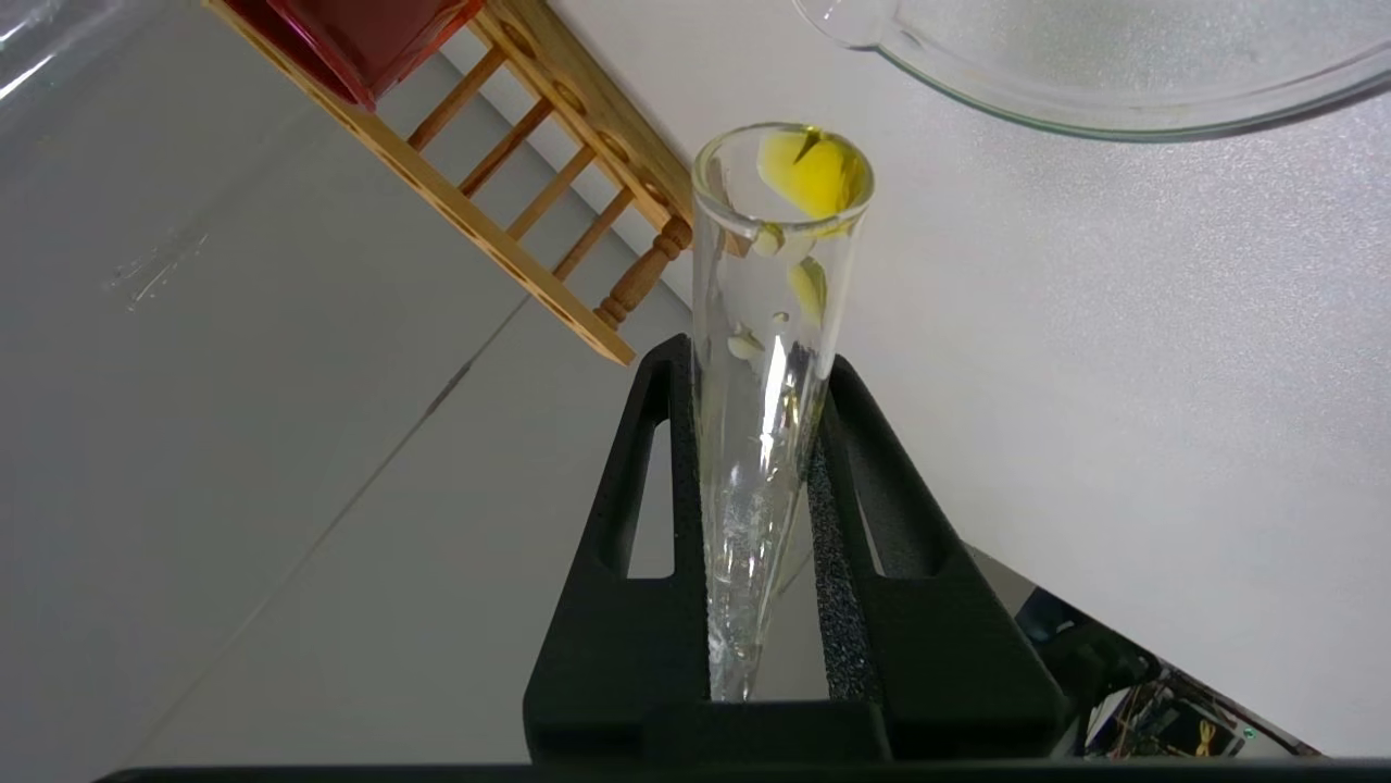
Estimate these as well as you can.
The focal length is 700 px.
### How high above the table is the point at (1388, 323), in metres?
0.000

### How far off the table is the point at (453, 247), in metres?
0.093

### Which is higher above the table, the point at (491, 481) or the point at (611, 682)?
point at (491, 481)

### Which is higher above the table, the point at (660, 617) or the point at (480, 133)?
point at (660, 617)

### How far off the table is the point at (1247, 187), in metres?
0.000

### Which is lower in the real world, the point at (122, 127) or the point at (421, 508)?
point at (122, 127)

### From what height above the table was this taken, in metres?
0.104

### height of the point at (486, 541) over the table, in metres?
0.259

